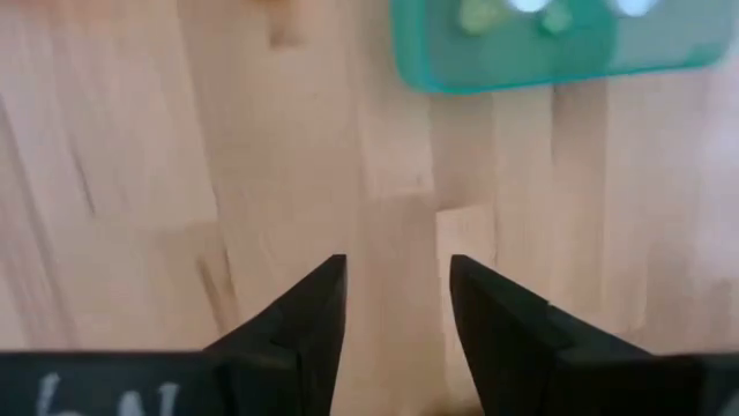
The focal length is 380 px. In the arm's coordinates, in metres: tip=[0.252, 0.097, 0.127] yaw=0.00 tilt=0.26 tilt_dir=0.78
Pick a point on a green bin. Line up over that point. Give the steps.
Green bin: at (543, 44)
Spot straight below the gripper: (345, 200)
Gap right in the image ~ 0.133 m
Gap up in the image ~ 0.102 m
Image right, in the arm's axes = (cos(yaw), sin(yaw)) = (cos(0.00), sin(0.00)) = (1.000, 0.000)
Image up, in the arm's axes = (-sin(yaw), cos(yaw)) = (0.000, 1.000)
Move = gap right * image right + gap up * image up = 0.133 * (1.000, 0.000) + 0.102 * (0.000, 1.000) = (0.133, 0.102) m
Target = tip + move = (0.252, 0.097) + (0.133, 0.102) = (0.385, 0.199) m
Length of the move = sqrt(0.133**2 + 0.102**2) = 0.168 m
Already lined up (within 0.02 m)? 0.168 >= 0.02, so no
